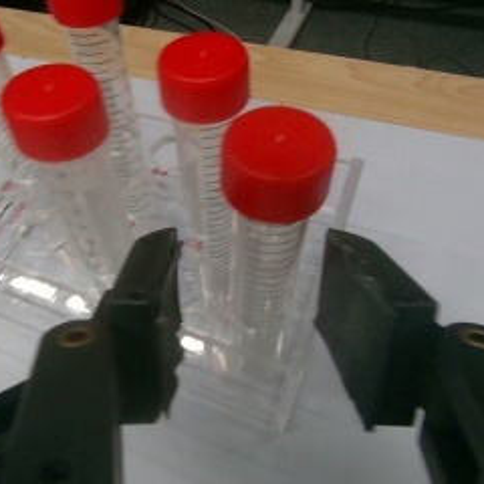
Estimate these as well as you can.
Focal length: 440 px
<question>how wide the round red screw cap at 281,142 is? Roughly is fine. Say it as you would aloud.</question>
<answer>Nineteen millimetres.</answer>
<question>Teleop here, how wide is the end red-capped tube at 202,65 so I can set the jaws? Roughly is fine. Say it as you would aloud.</question>
<answer>Twenty millimetres.</answer>
<question>what is distance of the round red screw cap at 281,142 to the camera
Roughly is fine. Say it as you would aloud.</question>
<answer>Seventy-five millimetres.</answer>
